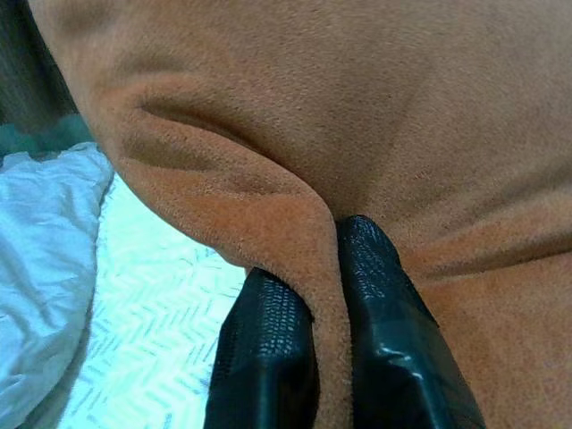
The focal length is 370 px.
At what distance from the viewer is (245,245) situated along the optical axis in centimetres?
6.8

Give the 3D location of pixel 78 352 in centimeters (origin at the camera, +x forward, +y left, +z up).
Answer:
(45.0, 26.0, -17.2)

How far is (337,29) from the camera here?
87 millimetres

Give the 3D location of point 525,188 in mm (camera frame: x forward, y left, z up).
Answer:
(99, -64, 7)

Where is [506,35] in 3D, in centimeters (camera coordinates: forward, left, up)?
(9.5, -5.7, 4.7)

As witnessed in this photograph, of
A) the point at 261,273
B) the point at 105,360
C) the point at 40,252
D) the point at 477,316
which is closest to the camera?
the point at 261,273

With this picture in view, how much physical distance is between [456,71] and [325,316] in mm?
74

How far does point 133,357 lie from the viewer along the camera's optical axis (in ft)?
1.41

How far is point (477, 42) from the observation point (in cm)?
9.5

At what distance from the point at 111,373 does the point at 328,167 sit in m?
0.44

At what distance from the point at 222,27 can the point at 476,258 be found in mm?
88

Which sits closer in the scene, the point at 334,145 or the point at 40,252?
the point at 334,145

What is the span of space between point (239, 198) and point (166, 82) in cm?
3.4

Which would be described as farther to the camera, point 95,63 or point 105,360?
point 105,360

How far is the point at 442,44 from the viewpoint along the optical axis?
93mm

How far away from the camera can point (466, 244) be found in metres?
0.10

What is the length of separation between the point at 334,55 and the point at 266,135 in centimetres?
2.5

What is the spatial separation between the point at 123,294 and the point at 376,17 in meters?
0.53

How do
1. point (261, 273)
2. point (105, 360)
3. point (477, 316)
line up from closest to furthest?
1. point (261, 273)
2. point (477, 316)
3. point (105, 360)

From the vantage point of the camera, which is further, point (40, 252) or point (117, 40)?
point (40, 252)

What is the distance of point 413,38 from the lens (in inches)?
3.59

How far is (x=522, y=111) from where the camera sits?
0.10m

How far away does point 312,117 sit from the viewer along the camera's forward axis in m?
0.09
